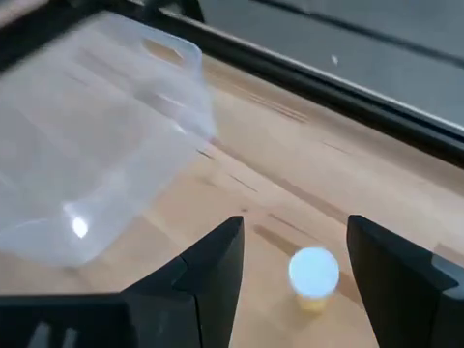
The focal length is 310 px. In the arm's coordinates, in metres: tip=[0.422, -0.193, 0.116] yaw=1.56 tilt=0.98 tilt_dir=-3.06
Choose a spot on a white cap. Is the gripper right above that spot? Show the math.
White cap: pixel (314, 267)
Where the gripper would land: (309, 279)
Error right in the picture ≈ 0.003 m
Error up in the picture ≈ 0.006 m
Picture right, in the arm's axes = (cos(yaw), sin(yaw)) = (cos(1.56), sin(1.56)) = (0.011, 1.000)
Picture up, in the arm's axes = (-sin(yaw), cos(yaw)) = (-1.000, 0.011)
Move = error right × picture right + error up × picture up = 0.003 × (0.011, 1.000) + 0.006 × (-1.000, 0.011) = (-0.006, 0.003) m
Target = tip + move = (0.422, -0.193) + (-0.006, 0.003) = (0.416, -0.190) m
Length of the move = √((-0.006)² + 0.003²) = 0.007 m
Lined up (within 0.02 m)? 0.007 < 0.02, so yes
